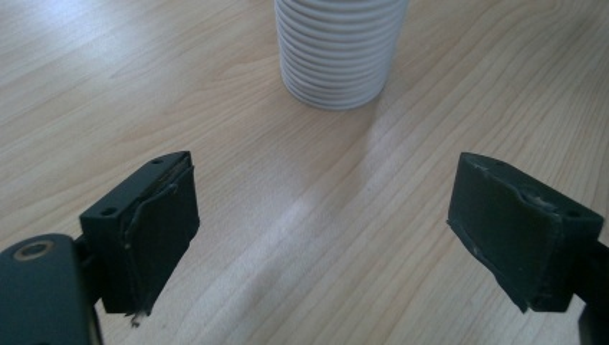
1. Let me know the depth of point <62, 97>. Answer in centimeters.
Estimated at 20.8 centimeters.
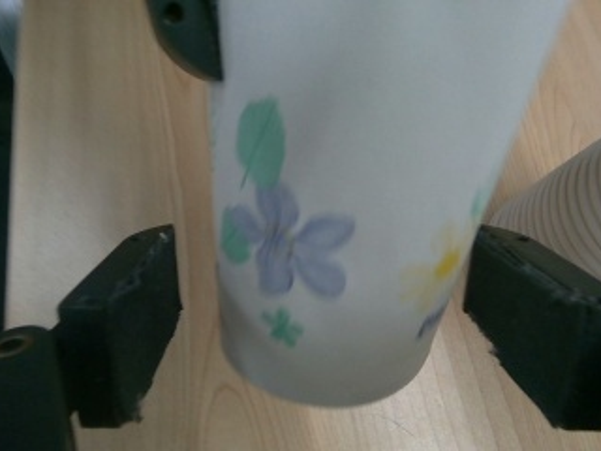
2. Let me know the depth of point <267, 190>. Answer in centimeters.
Estimated at 8.4 centimeters.
